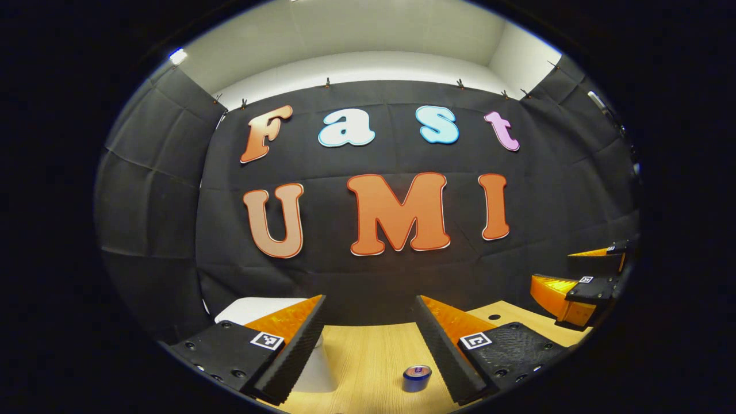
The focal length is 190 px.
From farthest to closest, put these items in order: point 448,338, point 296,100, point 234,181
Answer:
point 296,100 > point 234,181 > point 448,338

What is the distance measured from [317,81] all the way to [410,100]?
2.243 feet

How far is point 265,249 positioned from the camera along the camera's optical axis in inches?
26.81

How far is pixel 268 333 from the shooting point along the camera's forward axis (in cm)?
7.3

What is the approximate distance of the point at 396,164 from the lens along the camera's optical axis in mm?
703

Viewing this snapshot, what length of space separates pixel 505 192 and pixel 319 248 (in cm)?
86.7

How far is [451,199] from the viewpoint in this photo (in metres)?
0.675

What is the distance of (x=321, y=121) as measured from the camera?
796mm

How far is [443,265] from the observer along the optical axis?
65.8cm

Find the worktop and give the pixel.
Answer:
[362,356]

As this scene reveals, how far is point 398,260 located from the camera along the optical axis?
0.666 m

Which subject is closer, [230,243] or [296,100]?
[230,243]

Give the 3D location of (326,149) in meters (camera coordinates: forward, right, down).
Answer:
(0.749, -0.174, -0.293)

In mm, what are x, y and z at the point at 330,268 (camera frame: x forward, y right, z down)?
(666, -139, 261)

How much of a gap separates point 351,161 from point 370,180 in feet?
0.424

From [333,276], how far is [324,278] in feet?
0.118

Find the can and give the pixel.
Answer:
[416,378]

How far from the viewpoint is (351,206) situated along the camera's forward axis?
2.252 ft

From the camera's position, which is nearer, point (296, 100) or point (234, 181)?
point (234, 181)
